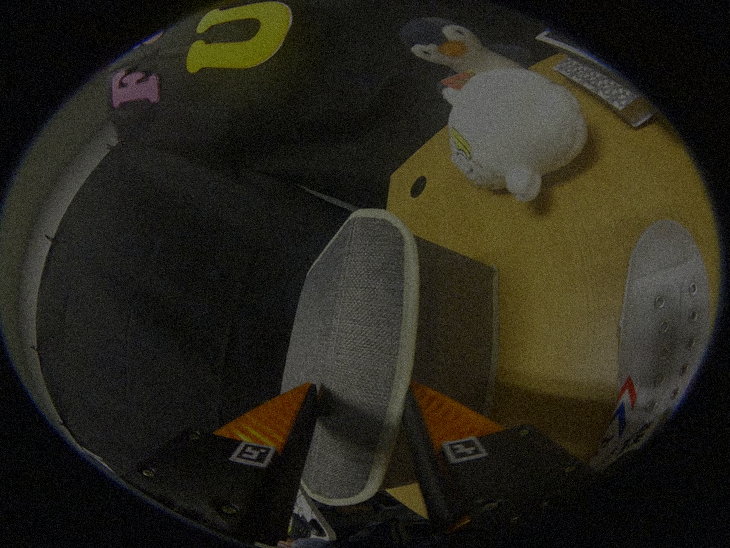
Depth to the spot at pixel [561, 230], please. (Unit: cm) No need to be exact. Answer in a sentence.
The camera is separated from the spot at pixel [561, 230] by 18 cm.
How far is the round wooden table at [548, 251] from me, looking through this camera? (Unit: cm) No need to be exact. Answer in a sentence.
From the lens, the round wooden table at [548, 251] is about 19 cm away.
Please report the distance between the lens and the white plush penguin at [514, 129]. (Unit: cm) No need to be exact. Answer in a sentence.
In this image, the depth of the white plush penguin at [514, 129] is roughly 16 cm.
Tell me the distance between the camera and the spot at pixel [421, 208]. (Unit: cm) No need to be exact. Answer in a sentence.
The depth of the spot at pixel [421, 208] is 45 cm.
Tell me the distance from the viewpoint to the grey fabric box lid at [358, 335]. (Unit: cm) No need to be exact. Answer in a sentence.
The camera sees the grey fabric box lid at [358, 335] at a depth of 14 cm.
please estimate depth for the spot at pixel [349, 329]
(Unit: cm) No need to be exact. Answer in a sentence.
The spot at pixel [349, 329] has a depth from the camera of 14 cm.
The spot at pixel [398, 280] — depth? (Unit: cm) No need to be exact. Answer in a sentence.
From the look of it, the spot at pixel [398, 280] is 14 cm from the camera.
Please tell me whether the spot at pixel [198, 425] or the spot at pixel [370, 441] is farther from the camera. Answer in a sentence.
Of the spot at pixel [198, 425] and the spot at pixel [370, 441], the one farther from the camera is the spot at pixel [198, 425].
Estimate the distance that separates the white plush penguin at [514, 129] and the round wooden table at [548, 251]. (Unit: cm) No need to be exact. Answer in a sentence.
The distance from the white plush penguin at [514, 129] to the round wooden table at [548, 251] is 13 cm.
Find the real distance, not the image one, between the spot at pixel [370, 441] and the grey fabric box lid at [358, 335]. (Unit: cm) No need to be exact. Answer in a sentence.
The spot at pixel [370, 441] and the grey fabric box lid at [358, 335] sit about 7 cm from each other.
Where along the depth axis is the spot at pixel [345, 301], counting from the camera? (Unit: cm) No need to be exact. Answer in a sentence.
From the viewpoint of this photo, the spot at pixel [345, 301] is 15 cm away.
